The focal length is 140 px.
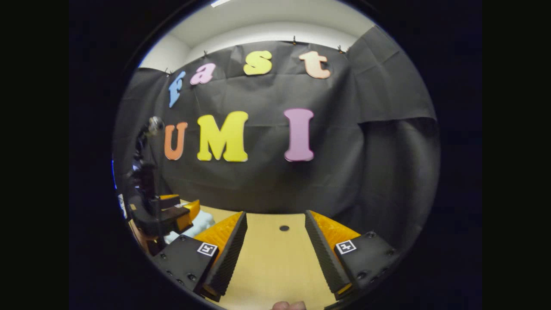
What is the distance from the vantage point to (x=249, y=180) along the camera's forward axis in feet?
2.689

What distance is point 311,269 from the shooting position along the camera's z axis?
39.5cm

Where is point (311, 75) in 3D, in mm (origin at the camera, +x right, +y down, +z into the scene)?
(241, -666, 703)

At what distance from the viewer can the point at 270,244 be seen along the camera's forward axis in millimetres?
570

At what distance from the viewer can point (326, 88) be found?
0.694 meters

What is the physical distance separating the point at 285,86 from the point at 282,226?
0.920 m

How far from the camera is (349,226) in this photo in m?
0.883

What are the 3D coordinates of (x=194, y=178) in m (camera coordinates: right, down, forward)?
(-0.534, 0.079, 0.853)

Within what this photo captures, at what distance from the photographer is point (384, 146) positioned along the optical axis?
64.6 cm

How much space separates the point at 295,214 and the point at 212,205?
571 mm

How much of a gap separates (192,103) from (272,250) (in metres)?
1.112

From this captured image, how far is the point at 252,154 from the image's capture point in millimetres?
797

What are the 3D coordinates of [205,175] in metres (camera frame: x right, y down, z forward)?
(-0.437, 0.053, 0.836)

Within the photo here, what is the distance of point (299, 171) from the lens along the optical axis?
799 millimetres

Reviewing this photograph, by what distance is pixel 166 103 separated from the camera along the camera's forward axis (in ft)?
2.593

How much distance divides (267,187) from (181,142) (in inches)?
27.39

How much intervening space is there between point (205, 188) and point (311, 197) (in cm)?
69.1

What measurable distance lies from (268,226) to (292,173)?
0.366 metres
